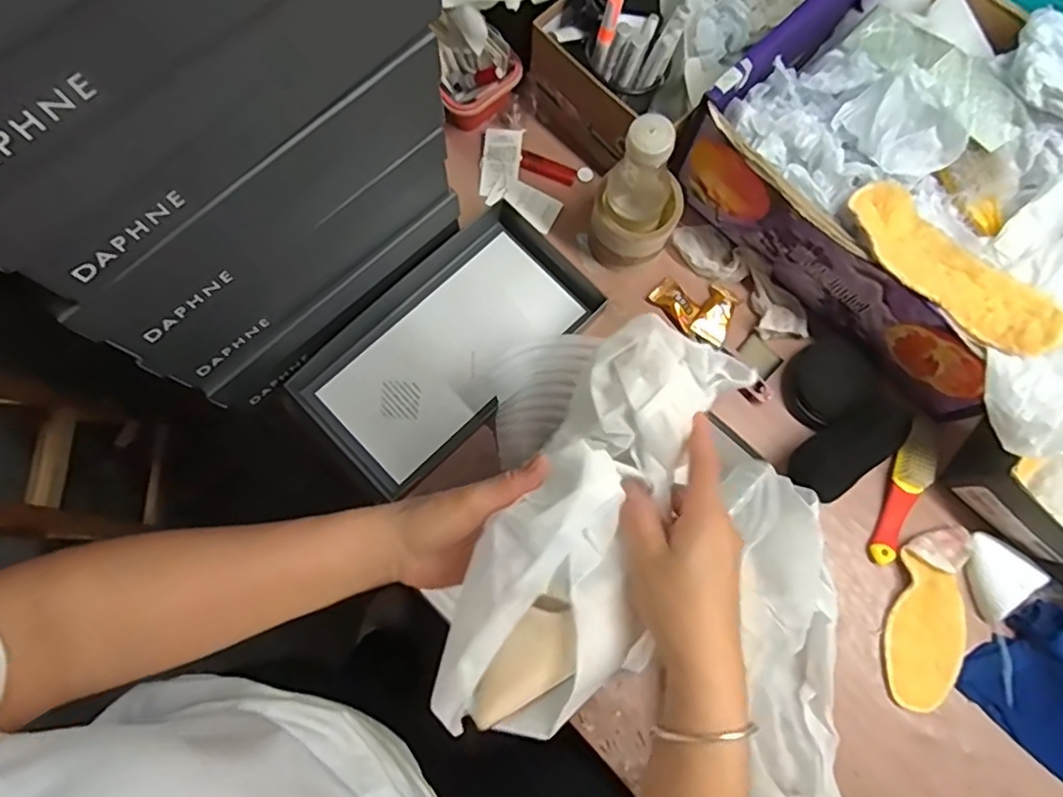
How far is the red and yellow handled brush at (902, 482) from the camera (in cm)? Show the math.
Edges: (928, 419), (883, 565)
True size across the view ~ 15.6 cm
Apparent size = sqrt((928 - 883)**2 + (565 - 419)**2) = 153 px
Focal length ~ 620 px
Distance from the camera = focal length * true size / apparent size = 620 * 15.6 / 153 = 63.2 cm
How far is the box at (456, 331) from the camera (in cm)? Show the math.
Edges: (336, 461), (565, 257)
True size across the view ~ 33.3 cm
Apparent size = sqrt((565 - 336)**2 + (461 - 257)**2) = 307 px
Distance from the camera = focal length * true size / apparent size = 620 * 33.3 / 307 = 67.3 cm
